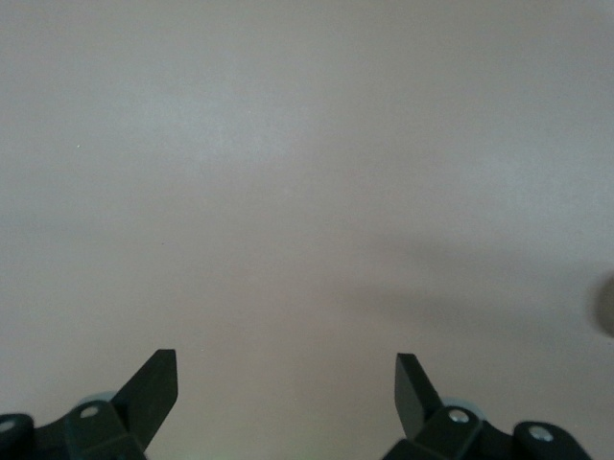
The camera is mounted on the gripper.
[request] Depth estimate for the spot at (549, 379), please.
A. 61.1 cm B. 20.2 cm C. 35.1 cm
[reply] A
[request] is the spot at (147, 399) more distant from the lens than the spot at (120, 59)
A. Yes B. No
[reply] B
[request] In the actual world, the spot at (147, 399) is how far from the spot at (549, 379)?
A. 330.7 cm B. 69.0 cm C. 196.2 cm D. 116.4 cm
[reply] B
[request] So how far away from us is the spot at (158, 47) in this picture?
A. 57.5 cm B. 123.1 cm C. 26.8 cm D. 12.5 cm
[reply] A
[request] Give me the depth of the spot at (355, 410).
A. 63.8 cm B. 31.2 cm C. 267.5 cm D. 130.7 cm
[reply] A
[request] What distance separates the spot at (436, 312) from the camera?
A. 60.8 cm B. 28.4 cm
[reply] A
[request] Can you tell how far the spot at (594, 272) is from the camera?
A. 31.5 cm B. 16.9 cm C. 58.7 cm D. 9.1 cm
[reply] C
